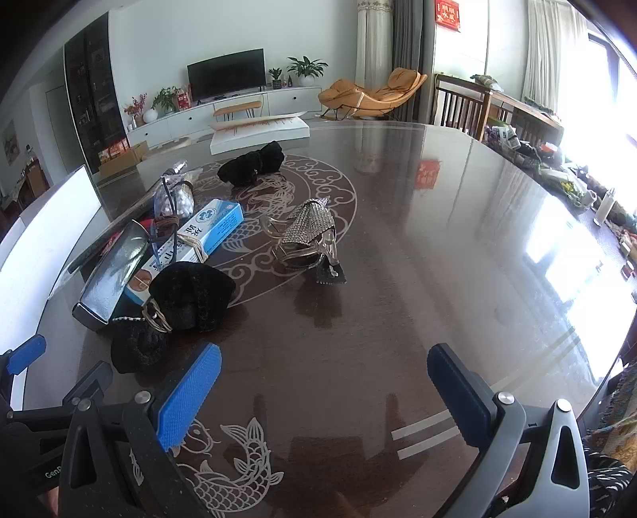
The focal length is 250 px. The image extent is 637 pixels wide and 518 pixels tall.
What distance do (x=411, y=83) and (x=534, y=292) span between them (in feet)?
6.879

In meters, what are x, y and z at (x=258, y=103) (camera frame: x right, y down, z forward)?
(-0.649, -1.732, 1.975)

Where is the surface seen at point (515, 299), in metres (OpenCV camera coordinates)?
(0.184, 0.023, 0.181)

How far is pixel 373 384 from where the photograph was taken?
14.4 centimetres

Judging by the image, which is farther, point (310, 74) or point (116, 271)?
point (310, 74)

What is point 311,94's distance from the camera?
2.177 m

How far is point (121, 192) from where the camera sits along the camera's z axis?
0.362 meters

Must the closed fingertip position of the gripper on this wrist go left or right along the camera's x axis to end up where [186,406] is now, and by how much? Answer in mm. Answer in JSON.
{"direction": "left", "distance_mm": 53}

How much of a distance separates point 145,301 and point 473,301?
0.896 ft

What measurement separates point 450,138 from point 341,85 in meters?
1.889

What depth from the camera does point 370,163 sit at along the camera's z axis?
1.179 feet

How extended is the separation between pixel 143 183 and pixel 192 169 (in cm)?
11.9

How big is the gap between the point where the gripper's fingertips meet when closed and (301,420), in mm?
53

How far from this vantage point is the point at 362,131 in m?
0.488

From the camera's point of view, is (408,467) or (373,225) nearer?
(408,467)

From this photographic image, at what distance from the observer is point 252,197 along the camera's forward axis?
11.53 inches

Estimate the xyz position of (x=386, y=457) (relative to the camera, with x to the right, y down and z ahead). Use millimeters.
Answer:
(38, 107, 111)

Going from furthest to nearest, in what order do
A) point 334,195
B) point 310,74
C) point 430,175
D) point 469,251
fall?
point 310,74
point 430,175
point 334,195
point 469,251

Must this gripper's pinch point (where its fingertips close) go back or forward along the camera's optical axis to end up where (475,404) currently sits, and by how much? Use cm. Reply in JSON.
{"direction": "back", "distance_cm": 6.5}

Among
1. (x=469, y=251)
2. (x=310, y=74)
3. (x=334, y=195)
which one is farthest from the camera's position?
(x=310, y=74)

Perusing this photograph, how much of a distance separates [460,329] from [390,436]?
9.7cm

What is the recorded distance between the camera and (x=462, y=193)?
308 mm

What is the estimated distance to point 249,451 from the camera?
114 mm

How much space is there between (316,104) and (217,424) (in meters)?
2.944

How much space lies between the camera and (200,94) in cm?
195.0

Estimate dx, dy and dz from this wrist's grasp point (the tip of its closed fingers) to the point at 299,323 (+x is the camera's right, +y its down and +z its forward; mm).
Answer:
(-18, -1, 45)

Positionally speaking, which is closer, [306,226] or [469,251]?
[306,226]
